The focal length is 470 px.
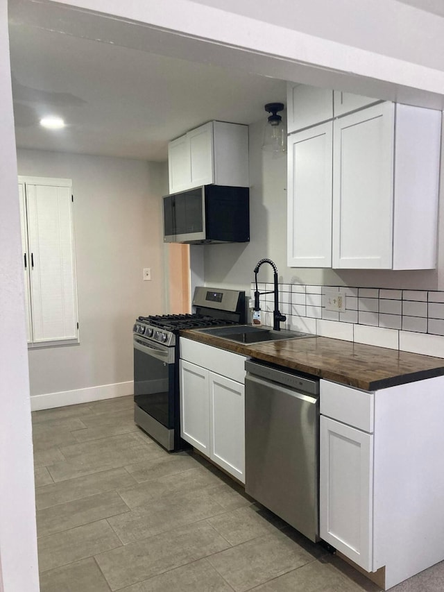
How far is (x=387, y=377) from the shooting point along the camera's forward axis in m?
1.83

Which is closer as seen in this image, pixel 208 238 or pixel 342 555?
pixel 342 555

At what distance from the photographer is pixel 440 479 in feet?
6.71

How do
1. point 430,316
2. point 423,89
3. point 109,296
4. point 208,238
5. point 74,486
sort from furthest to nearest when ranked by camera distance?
point 109,296
point 208,238
point 74,486
point 430,316
point 423,89

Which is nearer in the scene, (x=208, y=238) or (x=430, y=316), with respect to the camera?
(x=430, y=316)

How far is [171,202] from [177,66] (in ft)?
4.88

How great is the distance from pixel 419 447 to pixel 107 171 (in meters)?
3.58

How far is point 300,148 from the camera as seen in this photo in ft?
8.43

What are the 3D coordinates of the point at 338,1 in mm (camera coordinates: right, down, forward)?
(386, -970, 1556)

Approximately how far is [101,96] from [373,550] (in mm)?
2695

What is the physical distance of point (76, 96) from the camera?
2.79m

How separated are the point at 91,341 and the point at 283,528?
270 centimetres

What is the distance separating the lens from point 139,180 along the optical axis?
15.1 ft

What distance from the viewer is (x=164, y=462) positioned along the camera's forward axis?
3113 millimetres

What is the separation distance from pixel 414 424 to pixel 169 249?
327cm

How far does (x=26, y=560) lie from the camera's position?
3.72 feet

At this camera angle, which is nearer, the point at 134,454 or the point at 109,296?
the point at 134,454

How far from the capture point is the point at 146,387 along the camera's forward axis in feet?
11.6

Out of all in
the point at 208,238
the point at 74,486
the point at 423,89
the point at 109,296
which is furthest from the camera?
the point at 109,296

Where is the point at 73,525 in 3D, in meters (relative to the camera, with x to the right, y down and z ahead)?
(-0.76, 1.17, 2.42)

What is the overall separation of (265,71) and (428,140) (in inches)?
37.9

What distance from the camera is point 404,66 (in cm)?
174

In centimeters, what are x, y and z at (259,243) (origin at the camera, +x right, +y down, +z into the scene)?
(28, -38, 344)
